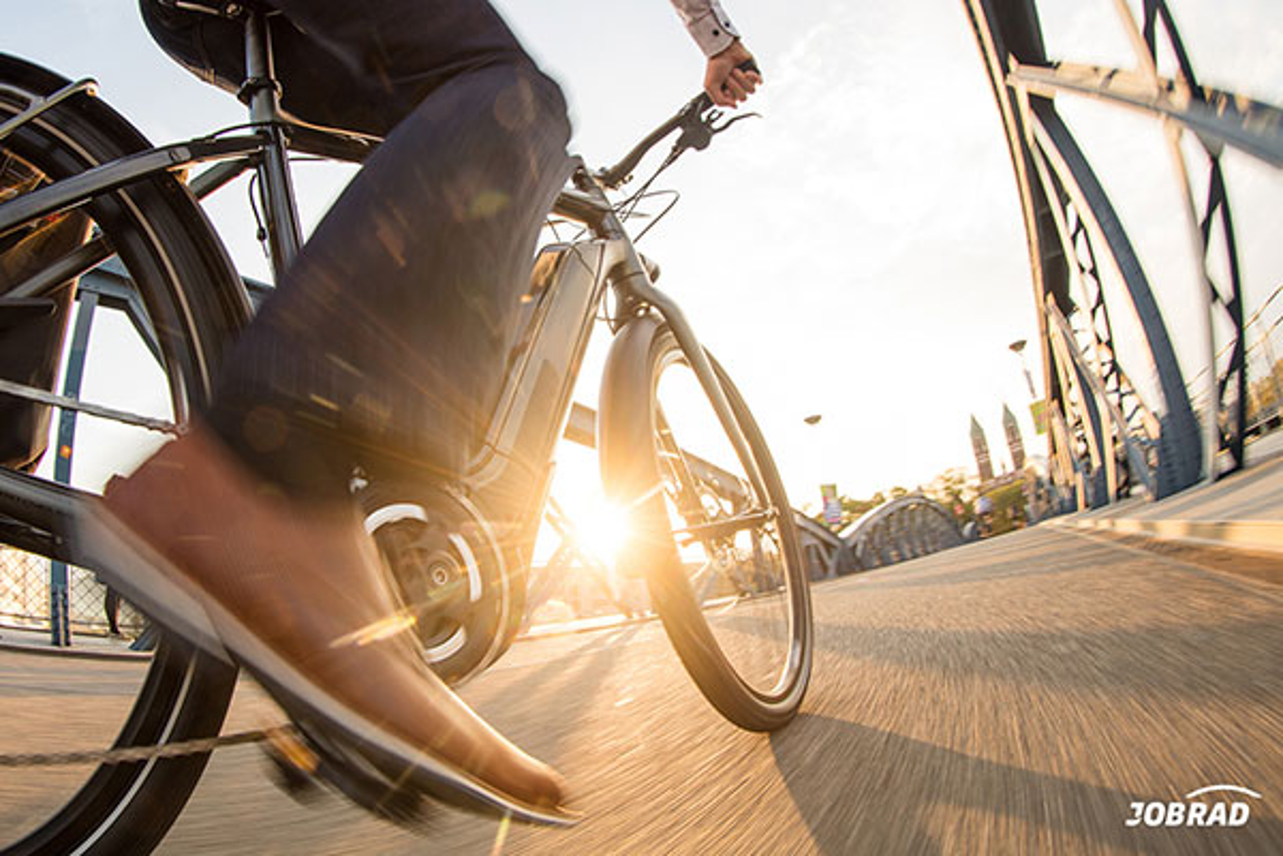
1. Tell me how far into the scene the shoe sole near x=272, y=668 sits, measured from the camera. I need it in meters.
Estimated at 0.455 m.
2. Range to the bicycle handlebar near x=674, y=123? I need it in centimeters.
The depth is 132.9 cm.
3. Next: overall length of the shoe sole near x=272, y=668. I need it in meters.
I'd say 0.348 m.
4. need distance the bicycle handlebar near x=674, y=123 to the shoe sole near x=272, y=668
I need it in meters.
The distance is about 1.147 m.
